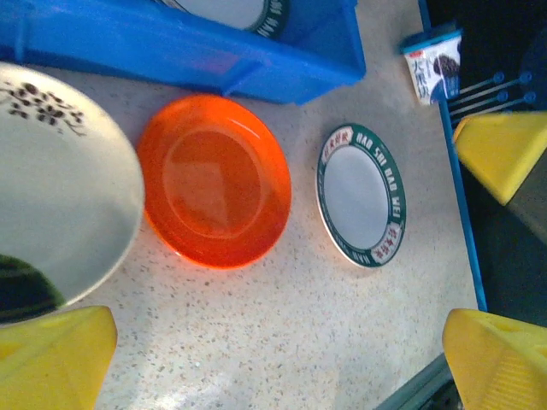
Q: Is the orange plate @ column 214, row 181 to the gripper's left or to its right?
1) right 2) left
A: 2
Q: How far ahead of the fingertips is the pale plate @ column 60, row 222, measured along the gripper's pointing direction?
1) 30 mm 2) 236 mm 3) 60 mm 4) 118 mm
A: 4
Q: The pale plate @ column 60, row 222 is to the right of the end effector, true?
1) No 2) Yes
A: 1
